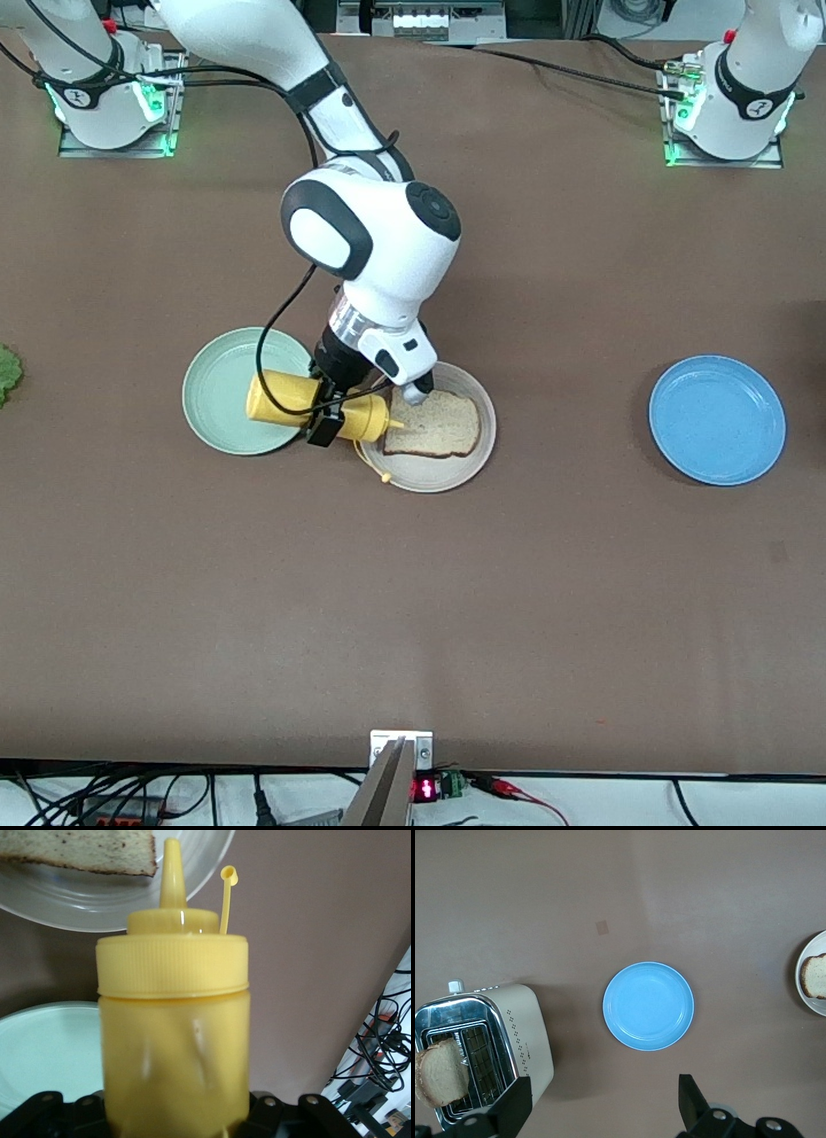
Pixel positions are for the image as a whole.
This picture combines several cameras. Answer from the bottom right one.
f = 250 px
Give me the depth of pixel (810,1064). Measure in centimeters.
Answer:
Pixel (810,1064) sits about 56.9 cm away.
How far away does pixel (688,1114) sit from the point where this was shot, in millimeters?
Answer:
About 126 mm from the camera.
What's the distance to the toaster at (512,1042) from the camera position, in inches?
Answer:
Somewhere near 16.3 in.
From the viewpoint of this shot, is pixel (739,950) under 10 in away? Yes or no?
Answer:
No.
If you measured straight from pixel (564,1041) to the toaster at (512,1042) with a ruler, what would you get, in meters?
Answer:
Estimated: 0.179 m.
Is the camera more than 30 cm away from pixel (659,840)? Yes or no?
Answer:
Yes.
